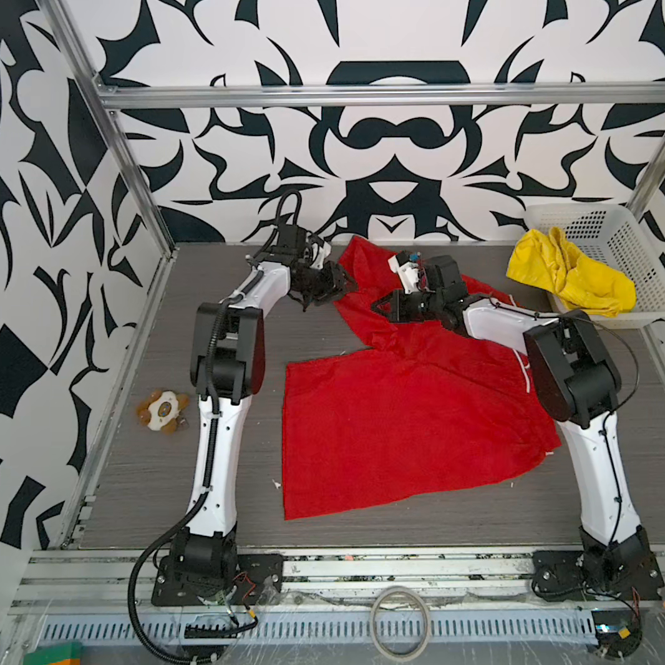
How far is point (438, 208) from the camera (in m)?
1.20
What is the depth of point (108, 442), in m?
0.92
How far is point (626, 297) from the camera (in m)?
1.06
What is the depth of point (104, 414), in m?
0.99
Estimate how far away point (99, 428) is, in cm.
97.1
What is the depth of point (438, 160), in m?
1.10
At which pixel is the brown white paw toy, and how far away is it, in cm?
(164, 410), 91.1 cm
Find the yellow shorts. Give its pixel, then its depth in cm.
(544, 258), 104.0 cm
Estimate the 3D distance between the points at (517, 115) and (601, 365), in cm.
62.3
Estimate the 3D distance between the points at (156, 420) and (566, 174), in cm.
105.6
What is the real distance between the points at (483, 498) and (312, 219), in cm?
76.9
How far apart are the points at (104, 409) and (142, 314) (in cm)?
25.8
